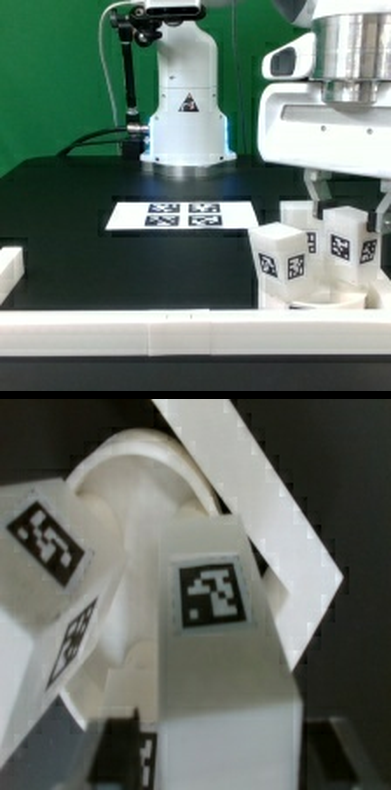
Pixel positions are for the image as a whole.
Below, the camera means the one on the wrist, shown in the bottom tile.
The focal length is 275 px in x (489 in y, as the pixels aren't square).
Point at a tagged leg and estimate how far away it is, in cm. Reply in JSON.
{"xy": [213, 626], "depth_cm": 8.0}
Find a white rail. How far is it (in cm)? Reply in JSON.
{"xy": [262, 504], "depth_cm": 13.1}
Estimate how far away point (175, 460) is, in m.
0.122
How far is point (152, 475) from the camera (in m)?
0.143
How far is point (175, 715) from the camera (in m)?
0.064
